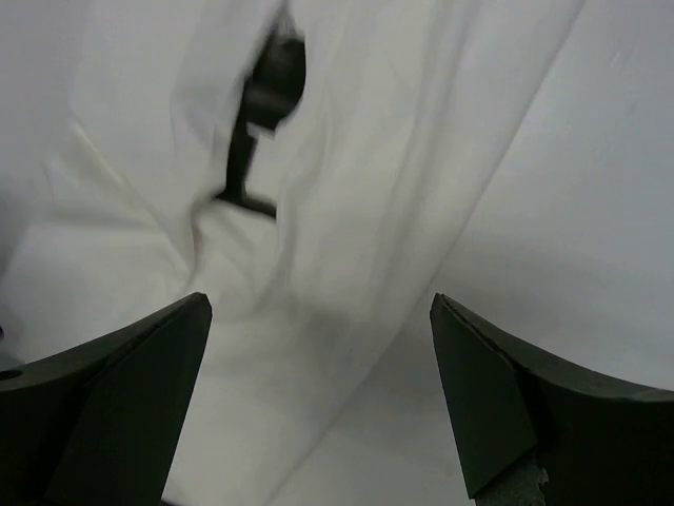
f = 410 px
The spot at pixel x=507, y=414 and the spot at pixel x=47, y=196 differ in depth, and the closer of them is the spot at pixel x=507, y=414.
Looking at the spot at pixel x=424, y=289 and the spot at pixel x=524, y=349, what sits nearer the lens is the spot at pixel x=524, y=349.
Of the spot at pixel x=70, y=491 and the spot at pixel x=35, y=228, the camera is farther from the spot at pixel x=35, y=228.
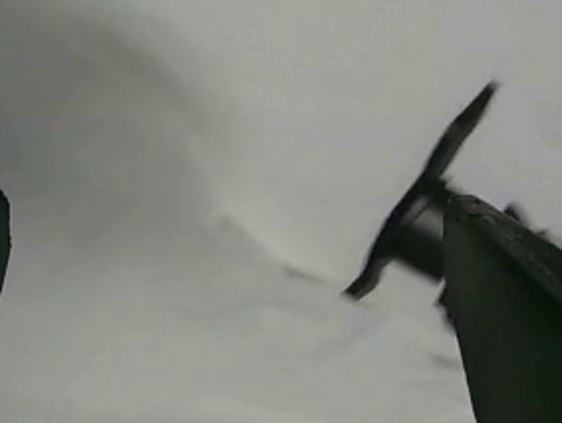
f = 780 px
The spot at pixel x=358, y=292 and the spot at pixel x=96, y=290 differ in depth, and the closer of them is the spot at pixel x=96, y=290.
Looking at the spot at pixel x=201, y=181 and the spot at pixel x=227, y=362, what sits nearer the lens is the spot at pixel x=201, y=181.
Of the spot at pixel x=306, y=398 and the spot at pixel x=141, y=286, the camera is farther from the spot at pixel x=306, y=398.
